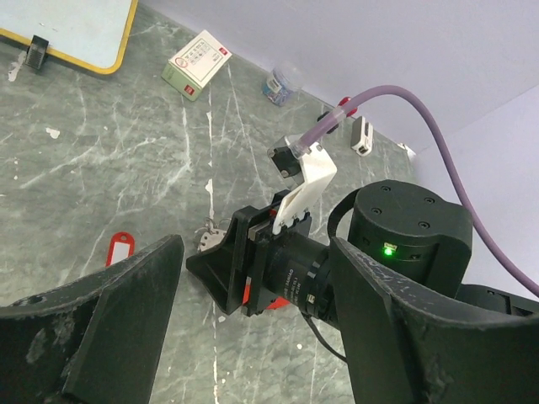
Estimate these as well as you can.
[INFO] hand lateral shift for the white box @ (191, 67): left by 111 mm
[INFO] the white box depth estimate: 447 mm
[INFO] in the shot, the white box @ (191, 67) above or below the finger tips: above
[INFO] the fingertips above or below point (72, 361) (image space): above
